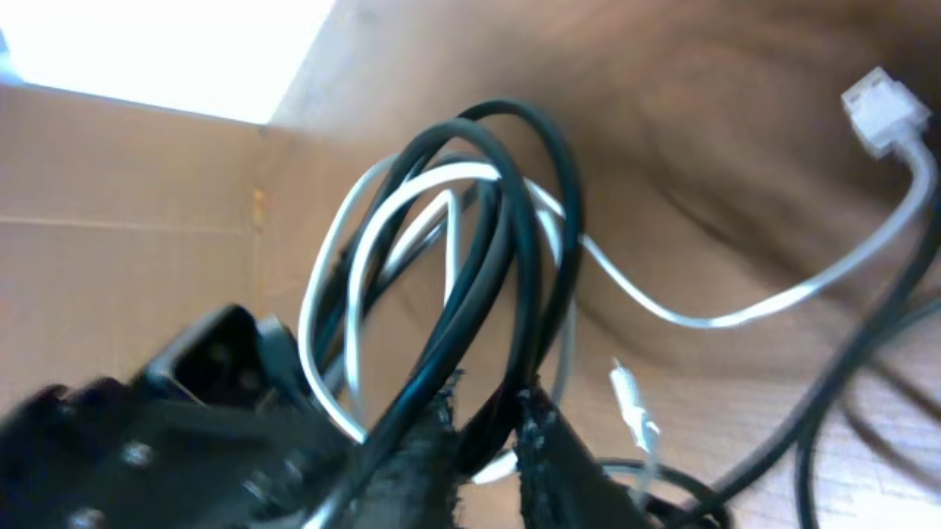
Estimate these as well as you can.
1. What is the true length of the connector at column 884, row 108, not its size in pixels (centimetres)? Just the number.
2.2
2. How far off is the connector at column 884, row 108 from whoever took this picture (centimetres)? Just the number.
14.4
